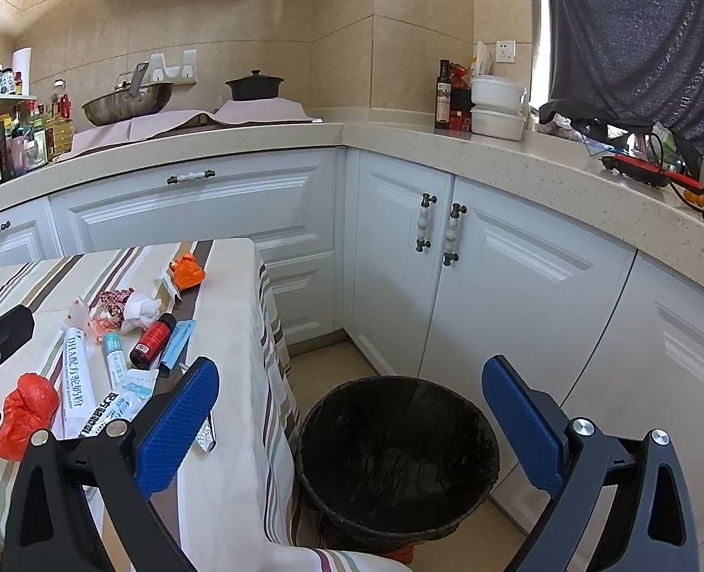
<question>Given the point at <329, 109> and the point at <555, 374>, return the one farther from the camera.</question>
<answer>The point at <329, 109>.</answer>
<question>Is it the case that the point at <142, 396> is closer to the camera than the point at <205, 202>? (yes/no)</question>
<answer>Yes.</answer>
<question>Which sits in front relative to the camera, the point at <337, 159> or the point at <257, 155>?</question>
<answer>The point at <257, 155>.</answer>
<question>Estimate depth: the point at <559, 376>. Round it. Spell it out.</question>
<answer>Forty-one centimetres.</answer>
